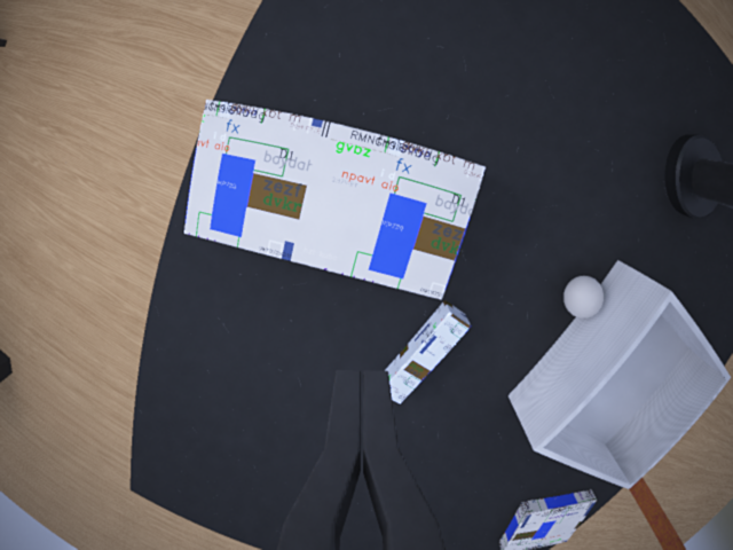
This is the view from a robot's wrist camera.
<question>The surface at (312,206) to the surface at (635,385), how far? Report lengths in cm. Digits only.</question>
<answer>42.8</answer>
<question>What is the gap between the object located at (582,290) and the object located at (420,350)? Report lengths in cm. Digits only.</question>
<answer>9.6</answer>
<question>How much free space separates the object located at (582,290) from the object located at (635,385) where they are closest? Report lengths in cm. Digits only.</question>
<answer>0.5</answer>
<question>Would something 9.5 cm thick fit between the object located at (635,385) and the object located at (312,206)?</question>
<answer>Yes</answer>
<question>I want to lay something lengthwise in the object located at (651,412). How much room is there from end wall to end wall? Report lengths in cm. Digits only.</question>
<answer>19.3</answer>
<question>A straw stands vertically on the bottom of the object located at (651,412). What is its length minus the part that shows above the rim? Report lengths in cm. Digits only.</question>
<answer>7.9</answer>
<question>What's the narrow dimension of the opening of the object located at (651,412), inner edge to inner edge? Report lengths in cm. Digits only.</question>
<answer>17.2</answer>
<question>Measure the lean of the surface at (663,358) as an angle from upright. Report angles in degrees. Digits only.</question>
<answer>90</answer>
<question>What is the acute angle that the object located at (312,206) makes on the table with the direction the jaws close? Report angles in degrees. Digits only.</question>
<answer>14</answer>
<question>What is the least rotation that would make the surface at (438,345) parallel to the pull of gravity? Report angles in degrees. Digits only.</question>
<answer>90</answer>
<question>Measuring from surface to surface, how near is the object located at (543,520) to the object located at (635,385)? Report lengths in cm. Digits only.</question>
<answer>10.5</answer>
